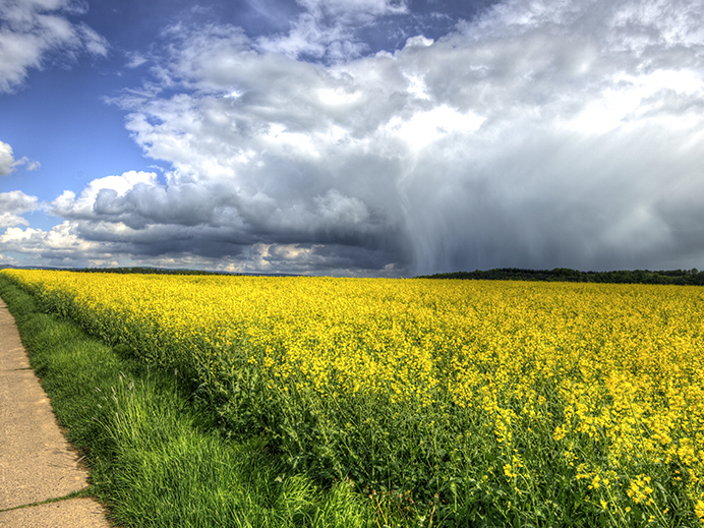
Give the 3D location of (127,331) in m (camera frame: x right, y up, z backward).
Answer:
(-4.60, -1.43, -9.47)

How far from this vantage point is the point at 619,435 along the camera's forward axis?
3.05 metres

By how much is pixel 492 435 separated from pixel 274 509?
180cm

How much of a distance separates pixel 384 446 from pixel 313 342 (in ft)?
10.7

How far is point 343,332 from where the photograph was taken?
25.2ft

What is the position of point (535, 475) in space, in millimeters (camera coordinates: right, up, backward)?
(1379, -1585, -2963)

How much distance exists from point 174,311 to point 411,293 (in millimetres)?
9669

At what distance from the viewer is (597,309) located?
12313mm

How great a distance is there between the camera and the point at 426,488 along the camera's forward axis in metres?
3.30

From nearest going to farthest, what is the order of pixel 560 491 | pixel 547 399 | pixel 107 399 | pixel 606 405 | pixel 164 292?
pixel 560 491 → pixel 606 405 → pixel 547 399 → pixel 107 399 → pixel 164 292

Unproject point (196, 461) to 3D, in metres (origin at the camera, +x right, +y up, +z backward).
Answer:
(-1.34, -1.77, -3.95)

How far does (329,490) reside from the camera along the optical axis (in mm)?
3585

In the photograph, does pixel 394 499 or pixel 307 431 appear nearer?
pixel 394 499

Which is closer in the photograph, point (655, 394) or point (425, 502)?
point (425, 502)

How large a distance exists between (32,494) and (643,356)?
7.11m

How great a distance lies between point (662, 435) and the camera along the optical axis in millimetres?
2594

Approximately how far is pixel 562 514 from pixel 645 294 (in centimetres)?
1952

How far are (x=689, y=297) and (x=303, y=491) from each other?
63.6ft

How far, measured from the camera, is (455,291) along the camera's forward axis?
17196mm

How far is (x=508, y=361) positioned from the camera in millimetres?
5494

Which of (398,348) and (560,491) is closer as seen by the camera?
(560,491)

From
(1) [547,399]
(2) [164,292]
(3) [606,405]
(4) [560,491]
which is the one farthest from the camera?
(2) [164,292]

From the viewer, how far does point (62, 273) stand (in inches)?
1347
